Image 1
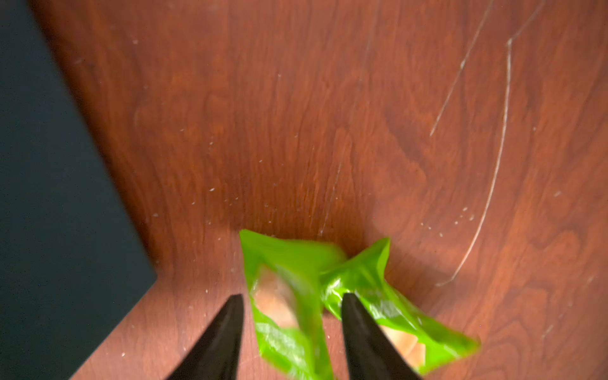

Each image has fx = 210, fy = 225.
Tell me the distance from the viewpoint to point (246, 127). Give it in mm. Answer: That's 104 millimeters.
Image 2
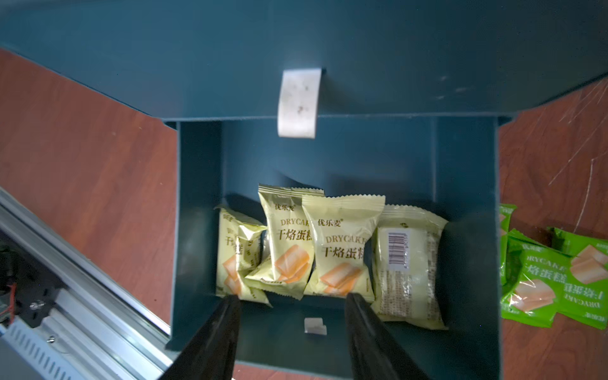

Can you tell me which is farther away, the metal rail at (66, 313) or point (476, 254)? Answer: The metal rail at (66, 313) is further away.
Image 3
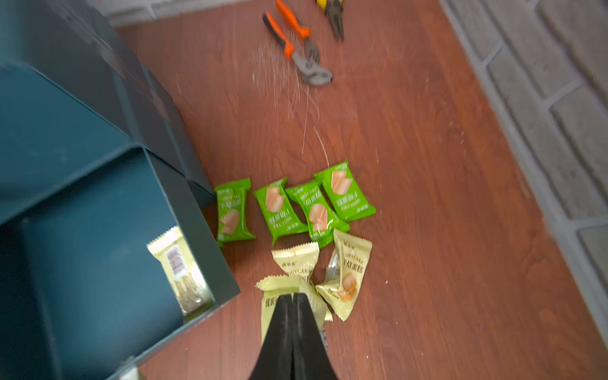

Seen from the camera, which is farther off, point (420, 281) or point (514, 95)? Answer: That's point (514, 95).
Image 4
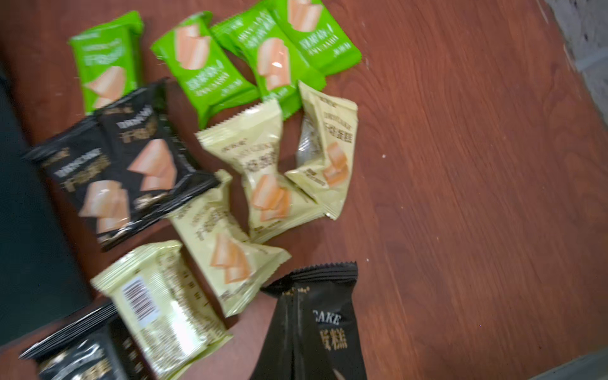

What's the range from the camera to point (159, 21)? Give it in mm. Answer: 180 millimeters or so.
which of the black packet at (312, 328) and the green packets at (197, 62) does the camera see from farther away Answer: Farther: the green packets
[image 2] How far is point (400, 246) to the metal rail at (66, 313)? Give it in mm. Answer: My estimate is 448 millimeters.
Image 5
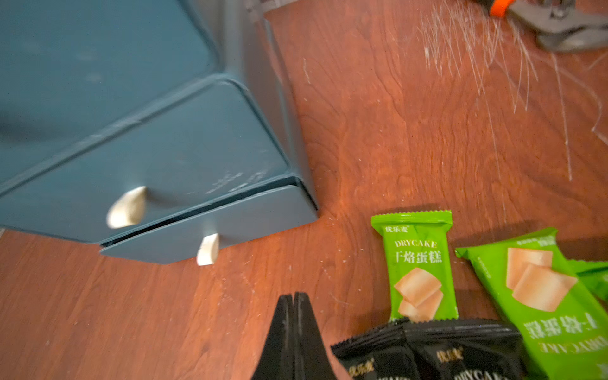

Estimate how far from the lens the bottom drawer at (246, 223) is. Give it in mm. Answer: Roughly 180 millimeters from the viewpoint.
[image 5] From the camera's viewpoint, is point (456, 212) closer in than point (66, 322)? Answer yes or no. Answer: yes
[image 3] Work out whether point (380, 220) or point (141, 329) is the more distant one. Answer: That's point (380, 220).
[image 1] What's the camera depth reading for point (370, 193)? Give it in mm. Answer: 109 millimeters.
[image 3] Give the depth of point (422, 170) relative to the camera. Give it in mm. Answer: It's about 290 millimeters away.
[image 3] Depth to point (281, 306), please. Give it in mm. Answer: It's about 78 millimeters away.
